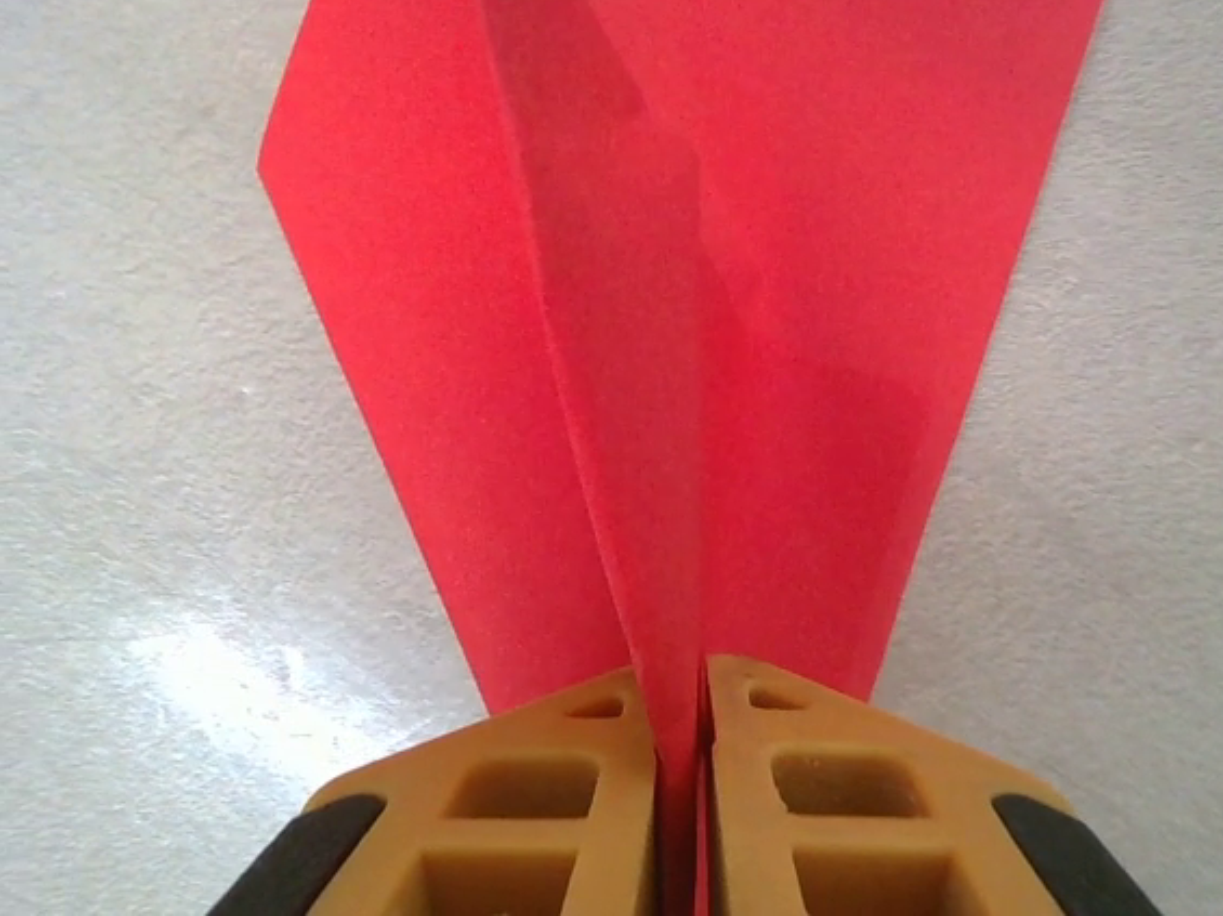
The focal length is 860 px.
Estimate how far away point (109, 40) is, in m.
0.117
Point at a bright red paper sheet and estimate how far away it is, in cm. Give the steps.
Pixel: (652, 174)
Endpoints: (262, 163), (965, 400)
Span in the image = √((965 − 262)² + (400 − 163)²) = 742 px
Actual span ≈ 9.7 cm
Depth = focal length × actual span / span in the image = 860 × 9.7 / 742 = 11.2 cm
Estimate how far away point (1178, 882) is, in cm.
9.9
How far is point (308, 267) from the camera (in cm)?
11.2
